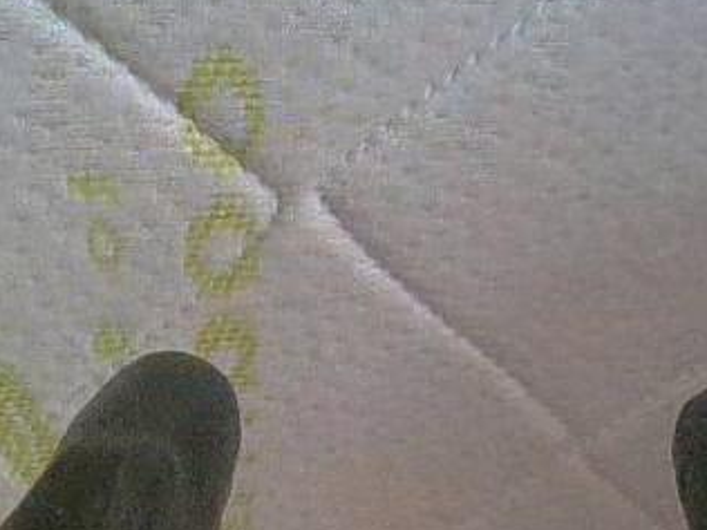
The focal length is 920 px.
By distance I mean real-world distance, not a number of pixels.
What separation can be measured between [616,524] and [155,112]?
0.17m

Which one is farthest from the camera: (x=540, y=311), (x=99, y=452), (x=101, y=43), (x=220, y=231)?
(x=540, y=311)

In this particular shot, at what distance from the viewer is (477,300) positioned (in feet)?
0.63

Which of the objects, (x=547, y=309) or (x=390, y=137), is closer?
(x=390, y=137)

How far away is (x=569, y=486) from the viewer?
236 mm

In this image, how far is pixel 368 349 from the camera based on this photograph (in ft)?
0.64

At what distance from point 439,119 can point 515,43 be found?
0.061 feet

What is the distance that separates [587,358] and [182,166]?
4.14 inches

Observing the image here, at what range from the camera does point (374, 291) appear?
7.34 inches

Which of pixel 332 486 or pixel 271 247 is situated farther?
pixel 332 486

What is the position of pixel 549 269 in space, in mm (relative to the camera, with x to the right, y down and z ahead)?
(42, 2, 192)

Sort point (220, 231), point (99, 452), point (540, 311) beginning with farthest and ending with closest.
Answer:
1. point (540, 311)
2. point (220, 231)
3. point (99, 452)

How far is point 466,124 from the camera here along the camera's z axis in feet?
0.56

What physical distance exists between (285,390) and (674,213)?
92 millimetres

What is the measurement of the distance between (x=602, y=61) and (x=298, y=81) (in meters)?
0.06

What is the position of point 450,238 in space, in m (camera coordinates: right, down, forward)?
(0.019, -0.005, 0.183)

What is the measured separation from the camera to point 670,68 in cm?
17.1

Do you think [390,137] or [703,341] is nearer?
[390,137]

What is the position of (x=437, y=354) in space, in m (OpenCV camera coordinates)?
(0.018, 0.020, 0.199)

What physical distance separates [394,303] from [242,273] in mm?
33

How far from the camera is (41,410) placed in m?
0.19

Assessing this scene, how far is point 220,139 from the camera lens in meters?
0.16

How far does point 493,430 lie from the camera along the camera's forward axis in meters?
0.22
